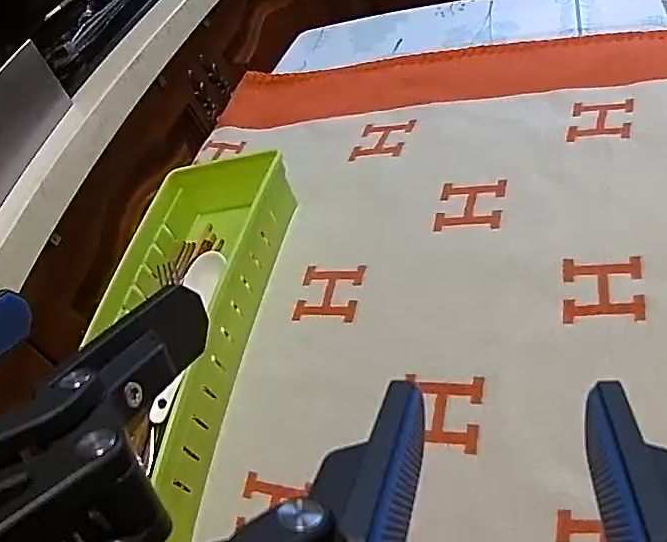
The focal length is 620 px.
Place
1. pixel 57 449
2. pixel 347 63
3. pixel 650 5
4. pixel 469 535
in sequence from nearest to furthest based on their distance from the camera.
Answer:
pixel 57 449
pixel 469 535
pixel 650 5
pixel 347 63

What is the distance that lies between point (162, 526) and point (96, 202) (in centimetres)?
54.5

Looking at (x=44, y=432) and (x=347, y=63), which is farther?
(x=347, y=63)

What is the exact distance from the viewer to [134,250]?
0.463 meters

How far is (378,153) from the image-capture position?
476mm

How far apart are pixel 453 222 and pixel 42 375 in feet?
1.281

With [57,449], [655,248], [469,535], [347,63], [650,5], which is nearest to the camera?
[57,449]

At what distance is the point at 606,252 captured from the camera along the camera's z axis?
32.6 cm

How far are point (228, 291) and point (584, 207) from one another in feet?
0.764

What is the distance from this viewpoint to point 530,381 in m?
0.299

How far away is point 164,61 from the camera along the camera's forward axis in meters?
0.655

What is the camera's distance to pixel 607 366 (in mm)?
283

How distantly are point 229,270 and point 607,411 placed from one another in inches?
12.42

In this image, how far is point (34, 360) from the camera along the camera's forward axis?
506mm

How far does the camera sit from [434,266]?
37.8cm

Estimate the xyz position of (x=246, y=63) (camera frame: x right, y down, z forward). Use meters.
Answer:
(-0.135, -0.290, 0.838)

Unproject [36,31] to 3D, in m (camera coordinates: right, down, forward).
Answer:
(-0.460, -0.329, 0.778)

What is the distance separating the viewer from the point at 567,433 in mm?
272

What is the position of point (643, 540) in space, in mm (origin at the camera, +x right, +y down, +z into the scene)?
(39, 38, 69)

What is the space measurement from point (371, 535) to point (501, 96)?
0.436 m

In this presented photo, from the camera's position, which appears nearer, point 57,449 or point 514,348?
point 57,449

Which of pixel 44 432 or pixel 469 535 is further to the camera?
pixel 469 535

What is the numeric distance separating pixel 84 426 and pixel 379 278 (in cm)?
30.0
